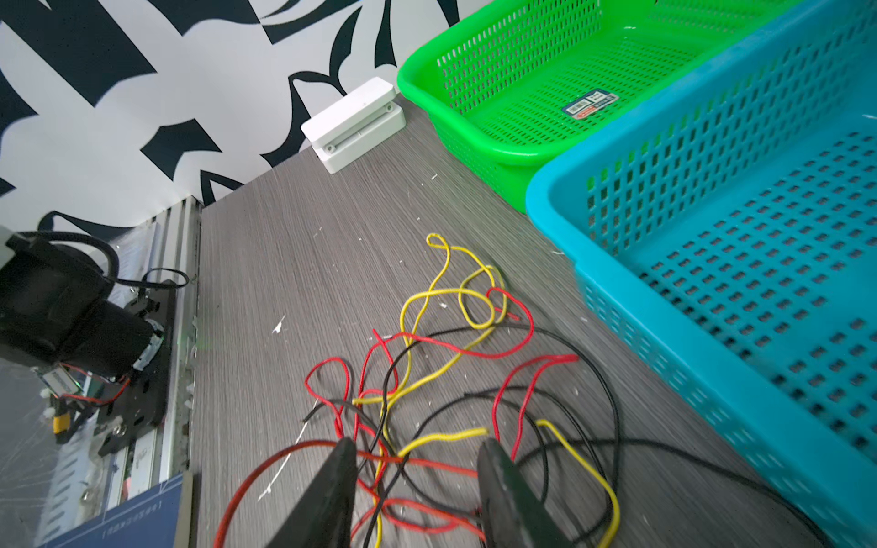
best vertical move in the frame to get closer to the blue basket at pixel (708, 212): up
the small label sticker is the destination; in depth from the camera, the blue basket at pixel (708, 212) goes farther
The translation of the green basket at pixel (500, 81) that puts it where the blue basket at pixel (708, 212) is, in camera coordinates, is 12.4 cm right, 19.3 cm down and 16.1 cm back.
